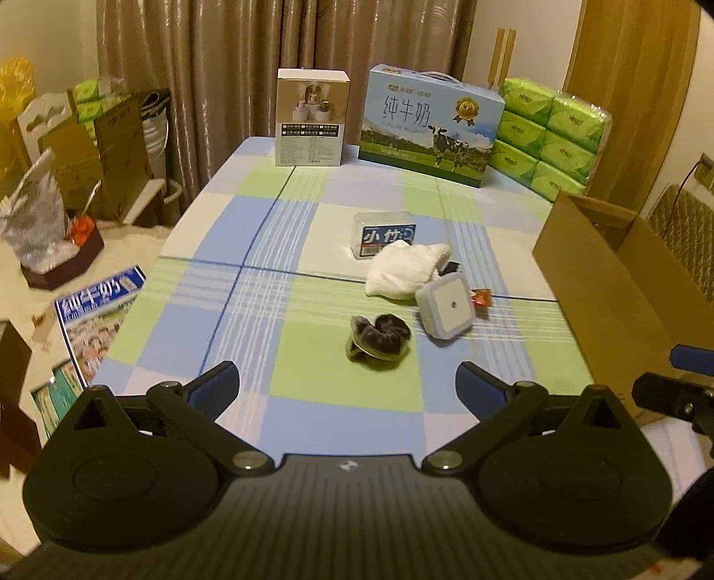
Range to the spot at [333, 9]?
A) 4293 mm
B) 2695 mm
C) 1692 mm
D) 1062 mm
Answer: D)
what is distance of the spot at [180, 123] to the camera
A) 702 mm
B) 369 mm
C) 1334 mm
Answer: C)
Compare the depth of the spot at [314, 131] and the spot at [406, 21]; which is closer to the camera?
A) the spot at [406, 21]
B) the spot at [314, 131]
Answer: B)
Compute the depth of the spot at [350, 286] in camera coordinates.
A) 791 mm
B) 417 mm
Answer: B)
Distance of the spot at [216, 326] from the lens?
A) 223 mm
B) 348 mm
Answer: B)
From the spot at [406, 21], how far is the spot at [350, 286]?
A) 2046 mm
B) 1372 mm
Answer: B)
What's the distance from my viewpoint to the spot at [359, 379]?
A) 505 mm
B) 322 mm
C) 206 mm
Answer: B)
